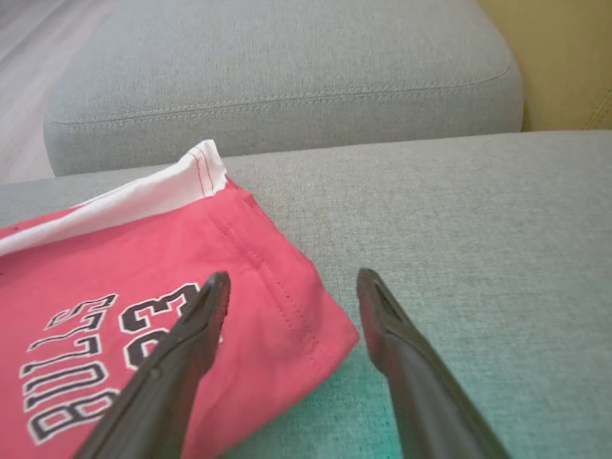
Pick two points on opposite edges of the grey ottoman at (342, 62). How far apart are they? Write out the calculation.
Actual size ≈ 50.0 cm
Edges: (54, 91), (507, 47)
Apparent size = √((507 - 54)² + (91 - 47)²) = 455 px
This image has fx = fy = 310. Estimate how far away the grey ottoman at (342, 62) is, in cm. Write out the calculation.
Distance = focal length × actual size / apparent size = 310 × 50.0 / 455 = 34.1 cm
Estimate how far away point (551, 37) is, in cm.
30.6
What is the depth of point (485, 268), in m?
0.137
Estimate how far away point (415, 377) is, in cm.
6.9
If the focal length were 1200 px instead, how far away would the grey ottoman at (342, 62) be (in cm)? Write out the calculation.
Distance = focal length × actual size / apparent size = 1200 × 50.0 / 455 = 131.9 cm
